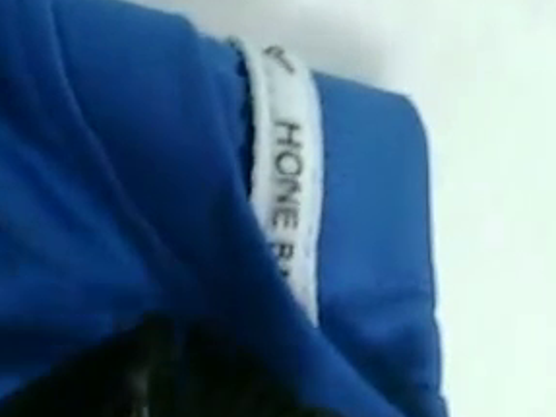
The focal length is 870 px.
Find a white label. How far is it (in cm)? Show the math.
Position in the image: (287, 202)
Opposite edges: (274, 46), (303, 311)
Size in pixels = √((303 - 274)² + (311 - 46)²) = 267 px
Actual size ≈ 3.8 cm
Distance from the camera = focal length · actual size / size in pixels = 870 · 3.8 / 267 = 12.4 cm
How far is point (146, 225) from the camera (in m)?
0.12
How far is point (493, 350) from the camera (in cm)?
14.5
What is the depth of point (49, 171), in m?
0.12
